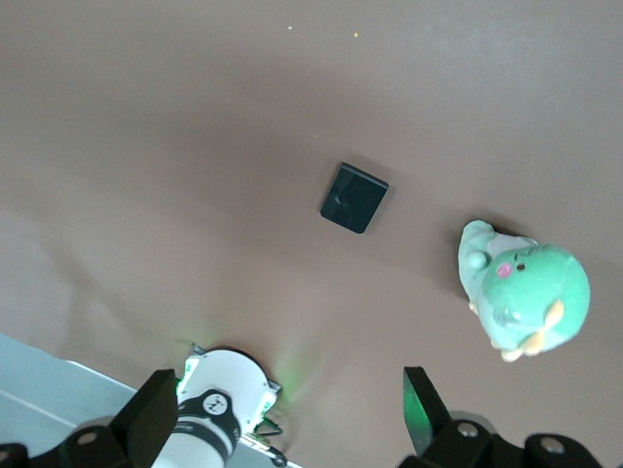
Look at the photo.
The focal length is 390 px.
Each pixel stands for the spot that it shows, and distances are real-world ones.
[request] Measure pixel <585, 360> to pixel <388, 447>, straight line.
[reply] Roughly 39.0 centimetres
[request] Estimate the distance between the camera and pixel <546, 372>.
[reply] Roughly 60.6 centimetres
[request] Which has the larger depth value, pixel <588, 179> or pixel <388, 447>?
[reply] Pixel <388, 447>
